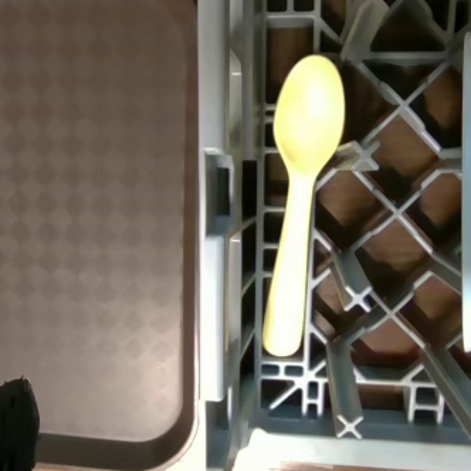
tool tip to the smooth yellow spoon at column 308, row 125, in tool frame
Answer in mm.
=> 25 to the right, 36 up and 146 forward
